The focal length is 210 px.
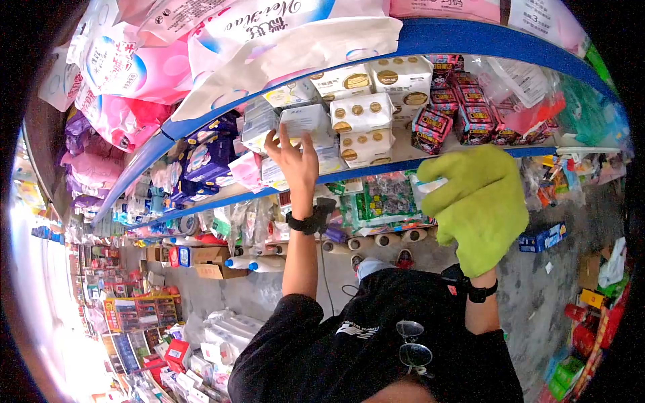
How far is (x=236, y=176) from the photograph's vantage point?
19.80 inches

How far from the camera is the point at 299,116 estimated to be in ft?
1.267

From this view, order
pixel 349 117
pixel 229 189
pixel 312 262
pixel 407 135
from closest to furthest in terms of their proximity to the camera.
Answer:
1. pixel 349 117
2. pixel 312 262
3. pixel 407 135
4. pixel 229 189

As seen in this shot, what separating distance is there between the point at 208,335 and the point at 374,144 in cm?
174.2

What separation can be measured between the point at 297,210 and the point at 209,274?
1592mm

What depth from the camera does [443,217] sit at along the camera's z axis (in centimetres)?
31.8

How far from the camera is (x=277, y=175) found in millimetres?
476

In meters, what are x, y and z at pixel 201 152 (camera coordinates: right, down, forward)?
(-0.361, -0.166, 0.501)

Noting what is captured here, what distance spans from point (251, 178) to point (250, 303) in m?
1.546

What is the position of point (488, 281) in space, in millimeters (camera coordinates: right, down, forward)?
(257, 113, 236)

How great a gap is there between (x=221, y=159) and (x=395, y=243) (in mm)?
1144

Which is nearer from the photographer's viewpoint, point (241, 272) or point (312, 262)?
point (312, 262)

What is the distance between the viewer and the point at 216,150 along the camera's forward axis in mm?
491

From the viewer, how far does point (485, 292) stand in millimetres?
240

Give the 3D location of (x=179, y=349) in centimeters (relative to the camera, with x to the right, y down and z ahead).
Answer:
(-112.3, 106.8, 99.5)

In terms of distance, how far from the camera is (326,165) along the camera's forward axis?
0.460m

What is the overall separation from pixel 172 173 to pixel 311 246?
1.915 ft

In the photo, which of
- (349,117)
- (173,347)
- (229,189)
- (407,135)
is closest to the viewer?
(349,117)

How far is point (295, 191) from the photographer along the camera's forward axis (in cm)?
37.2

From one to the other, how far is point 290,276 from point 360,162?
294 mm

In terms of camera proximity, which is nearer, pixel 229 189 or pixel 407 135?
pixel 407 135

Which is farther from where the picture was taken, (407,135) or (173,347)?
(173,347)

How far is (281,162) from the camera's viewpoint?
1.202 ft
